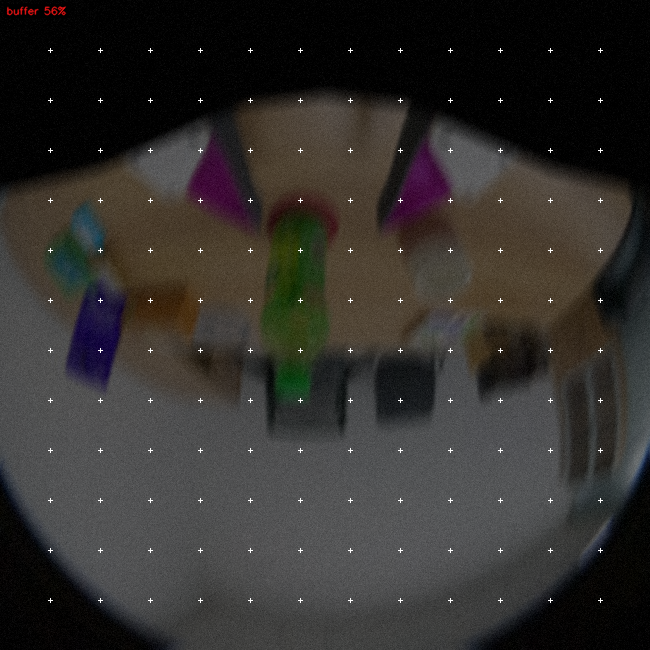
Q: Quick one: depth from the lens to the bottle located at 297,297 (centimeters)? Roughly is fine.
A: 21cm
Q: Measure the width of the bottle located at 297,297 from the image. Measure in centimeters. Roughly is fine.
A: 5cm
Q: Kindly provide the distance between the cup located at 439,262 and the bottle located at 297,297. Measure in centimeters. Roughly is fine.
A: 15cm
